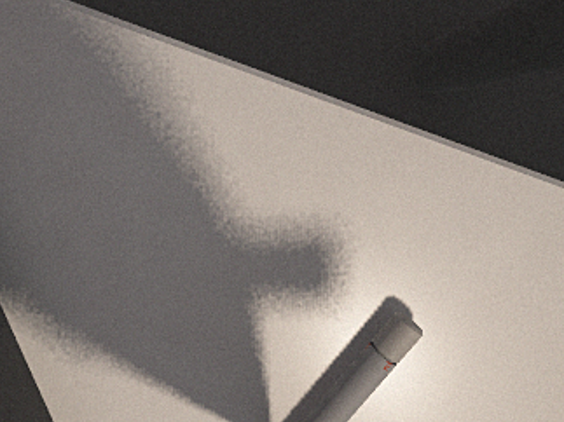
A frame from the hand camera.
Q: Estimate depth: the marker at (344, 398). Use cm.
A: 14.6
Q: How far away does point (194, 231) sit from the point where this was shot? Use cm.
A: 14.4
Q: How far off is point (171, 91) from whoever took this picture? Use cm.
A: 13.7
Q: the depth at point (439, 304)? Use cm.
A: 15.3
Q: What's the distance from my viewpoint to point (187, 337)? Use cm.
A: 15.1
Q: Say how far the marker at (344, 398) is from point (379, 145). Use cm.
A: 8.1
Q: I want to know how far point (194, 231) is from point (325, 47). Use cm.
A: 75.7
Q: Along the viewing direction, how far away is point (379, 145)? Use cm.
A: 14.2
